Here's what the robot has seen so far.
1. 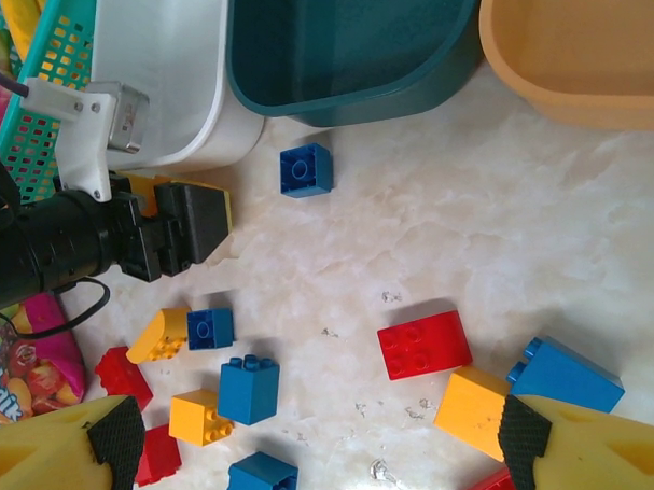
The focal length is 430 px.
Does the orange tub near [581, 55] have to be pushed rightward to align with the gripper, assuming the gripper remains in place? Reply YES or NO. NO
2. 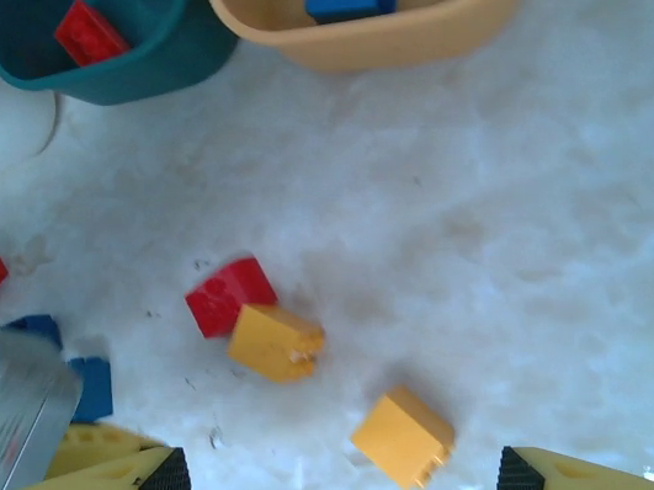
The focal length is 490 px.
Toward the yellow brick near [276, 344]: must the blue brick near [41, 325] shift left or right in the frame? right
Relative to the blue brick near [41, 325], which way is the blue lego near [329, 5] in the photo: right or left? right
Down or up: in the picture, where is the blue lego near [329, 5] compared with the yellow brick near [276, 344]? up
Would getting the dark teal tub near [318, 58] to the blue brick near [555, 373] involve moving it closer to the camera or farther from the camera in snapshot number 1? closer
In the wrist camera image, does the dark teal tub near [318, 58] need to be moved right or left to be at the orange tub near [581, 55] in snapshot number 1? right
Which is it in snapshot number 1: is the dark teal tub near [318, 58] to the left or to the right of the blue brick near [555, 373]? left
